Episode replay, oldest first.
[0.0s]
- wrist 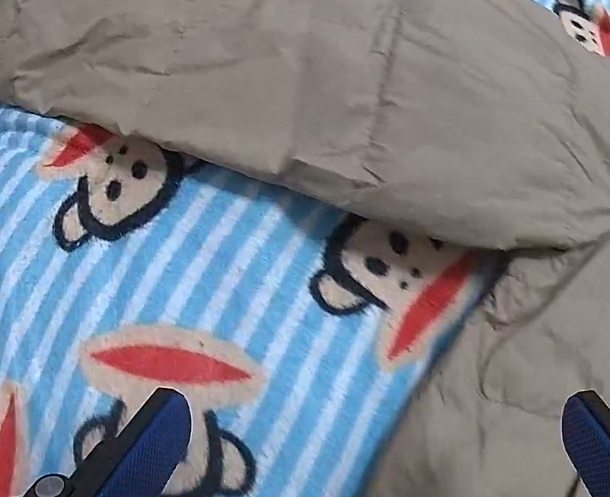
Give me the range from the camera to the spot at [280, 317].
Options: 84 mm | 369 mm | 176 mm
176 mm
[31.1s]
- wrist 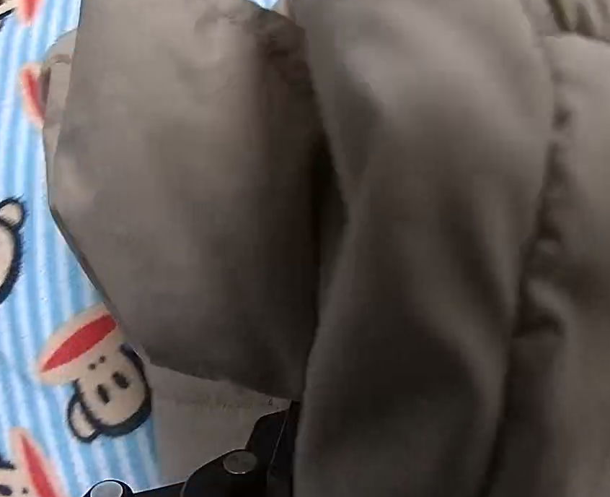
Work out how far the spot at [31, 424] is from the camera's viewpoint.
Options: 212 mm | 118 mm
212 mm
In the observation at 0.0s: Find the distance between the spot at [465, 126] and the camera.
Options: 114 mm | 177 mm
177 mm
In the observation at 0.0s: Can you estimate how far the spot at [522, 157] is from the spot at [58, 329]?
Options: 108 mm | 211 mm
211 mm
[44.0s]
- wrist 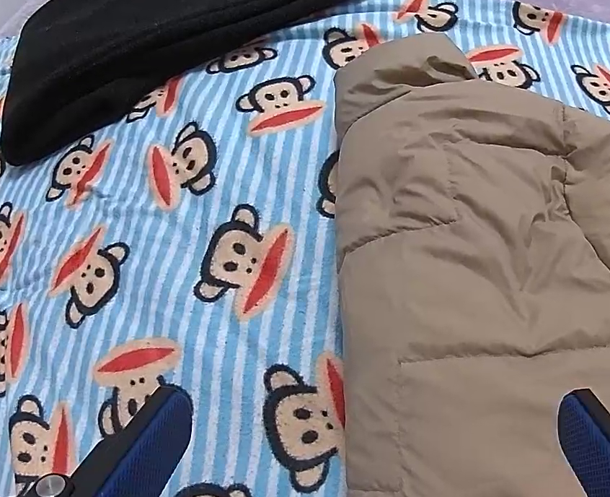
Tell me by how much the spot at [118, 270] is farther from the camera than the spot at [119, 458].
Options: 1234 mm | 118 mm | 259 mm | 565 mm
259 mm
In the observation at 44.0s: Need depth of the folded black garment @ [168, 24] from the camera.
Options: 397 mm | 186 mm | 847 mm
397 mm
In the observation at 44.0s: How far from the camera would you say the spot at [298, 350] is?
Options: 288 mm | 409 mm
288 mm
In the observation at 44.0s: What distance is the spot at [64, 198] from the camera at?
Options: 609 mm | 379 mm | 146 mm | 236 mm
379 mm
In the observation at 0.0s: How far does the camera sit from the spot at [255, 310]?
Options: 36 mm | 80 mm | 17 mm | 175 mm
175 mm
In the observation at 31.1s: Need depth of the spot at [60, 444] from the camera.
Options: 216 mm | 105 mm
216 mm
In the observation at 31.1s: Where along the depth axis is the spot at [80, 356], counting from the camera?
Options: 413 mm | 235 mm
235 mm
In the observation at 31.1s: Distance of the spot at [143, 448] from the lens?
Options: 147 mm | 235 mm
235 mm
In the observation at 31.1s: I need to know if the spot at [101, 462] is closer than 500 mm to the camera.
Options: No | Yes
Yes
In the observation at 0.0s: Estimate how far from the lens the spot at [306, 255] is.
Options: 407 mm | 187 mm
187 mm
